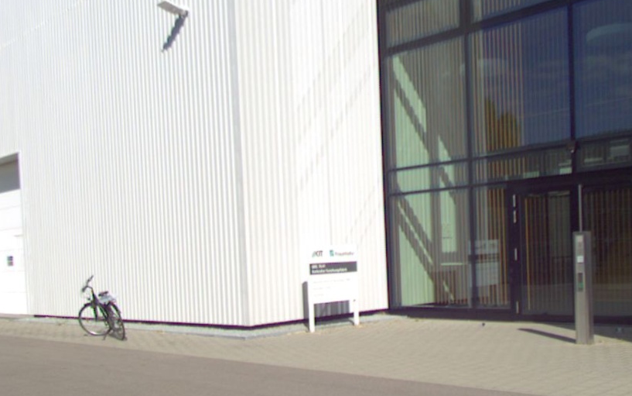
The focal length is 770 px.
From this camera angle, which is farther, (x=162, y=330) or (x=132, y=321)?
(x=132, y=321)

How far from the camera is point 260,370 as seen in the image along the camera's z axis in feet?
31.2

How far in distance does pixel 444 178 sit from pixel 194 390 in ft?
35.5

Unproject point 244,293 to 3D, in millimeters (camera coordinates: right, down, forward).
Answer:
(-1285, 1656, 13698)

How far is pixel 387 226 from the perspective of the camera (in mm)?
16268

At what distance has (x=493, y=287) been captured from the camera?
14.5m

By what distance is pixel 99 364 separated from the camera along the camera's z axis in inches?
424

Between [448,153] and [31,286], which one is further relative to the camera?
[31,286]

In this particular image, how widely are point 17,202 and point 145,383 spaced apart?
582 inches

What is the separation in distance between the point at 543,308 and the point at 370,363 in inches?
332

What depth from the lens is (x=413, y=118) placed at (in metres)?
16.0

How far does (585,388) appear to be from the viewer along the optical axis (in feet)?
24.0

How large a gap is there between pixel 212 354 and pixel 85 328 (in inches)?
172

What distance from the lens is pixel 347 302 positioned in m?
15.5

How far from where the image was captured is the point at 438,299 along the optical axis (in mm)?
17530

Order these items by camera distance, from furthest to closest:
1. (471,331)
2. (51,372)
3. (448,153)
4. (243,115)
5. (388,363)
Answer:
1. (448,153)
2. (243,115)
3. (471,331)
4. (51,372)
5. (388,363)

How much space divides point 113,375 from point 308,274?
469 cm

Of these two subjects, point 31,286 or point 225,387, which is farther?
point 31,286

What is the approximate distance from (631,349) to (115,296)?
8671mm

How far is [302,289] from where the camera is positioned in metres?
14.6

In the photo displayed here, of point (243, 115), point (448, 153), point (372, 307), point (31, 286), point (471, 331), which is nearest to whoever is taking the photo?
point (471, 331)

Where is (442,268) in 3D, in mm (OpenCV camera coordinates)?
(2522, 1385, 15446)

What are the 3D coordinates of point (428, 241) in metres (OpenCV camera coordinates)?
(2.51, 0.96, 17.38)
